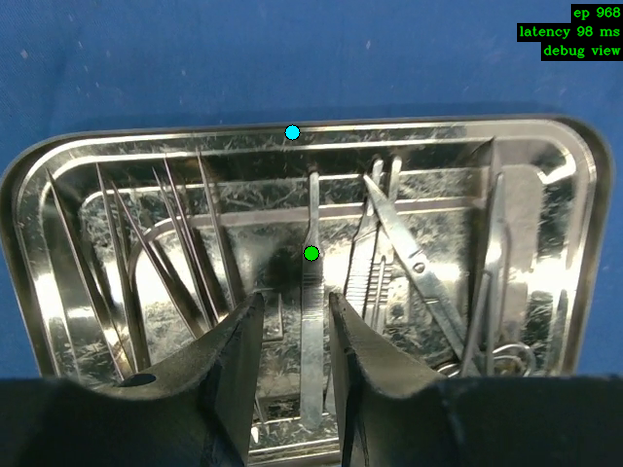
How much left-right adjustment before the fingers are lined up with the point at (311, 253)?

0.2 in right

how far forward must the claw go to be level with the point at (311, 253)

0.9 in

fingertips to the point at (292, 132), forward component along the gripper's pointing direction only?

1.8 in

